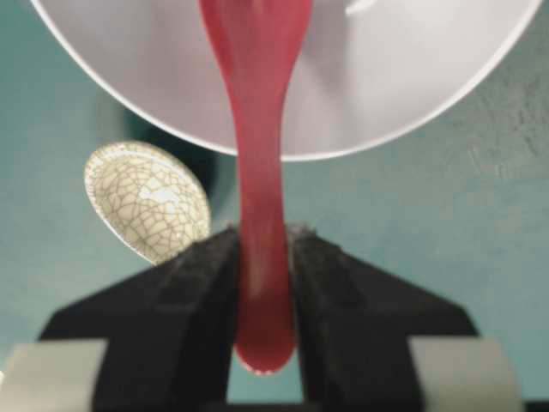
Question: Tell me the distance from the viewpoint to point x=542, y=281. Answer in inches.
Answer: about 11.6 in

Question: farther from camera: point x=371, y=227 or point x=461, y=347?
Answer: point x=371, y=227

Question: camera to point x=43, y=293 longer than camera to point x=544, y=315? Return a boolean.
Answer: true

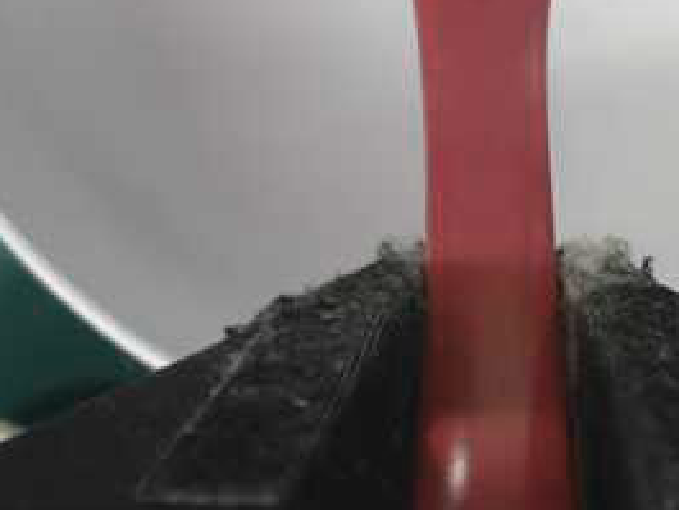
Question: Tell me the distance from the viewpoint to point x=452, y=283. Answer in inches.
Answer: about 6.2 in

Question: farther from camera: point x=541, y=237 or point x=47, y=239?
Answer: point x=47, y=239

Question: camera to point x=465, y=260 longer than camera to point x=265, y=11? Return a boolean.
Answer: false

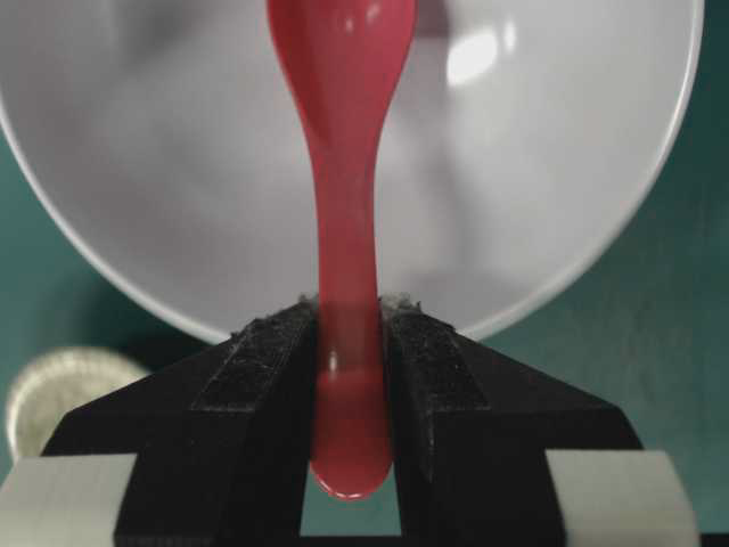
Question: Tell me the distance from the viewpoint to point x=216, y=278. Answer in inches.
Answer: about 7.8 in

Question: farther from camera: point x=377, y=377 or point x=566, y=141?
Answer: point x=566, y=141

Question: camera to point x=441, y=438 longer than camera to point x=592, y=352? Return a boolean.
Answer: false

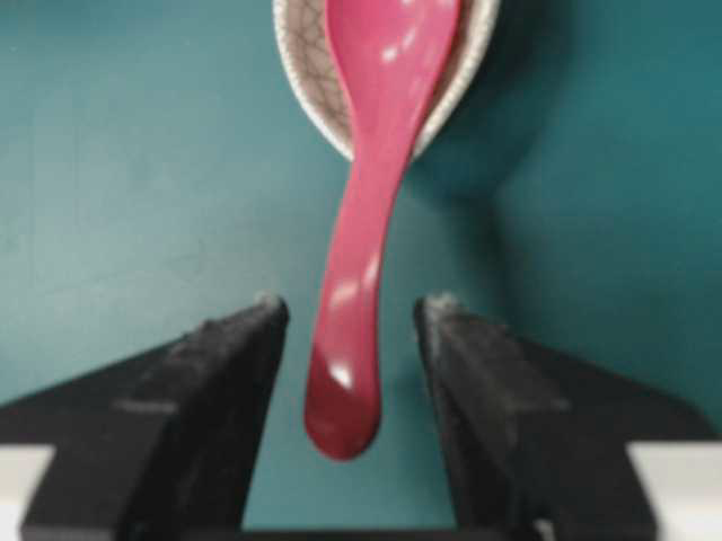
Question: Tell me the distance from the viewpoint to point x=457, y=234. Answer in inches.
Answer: about 7.6 in

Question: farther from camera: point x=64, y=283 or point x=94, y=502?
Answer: point x=64, y=283

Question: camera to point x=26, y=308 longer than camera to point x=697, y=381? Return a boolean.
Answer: true

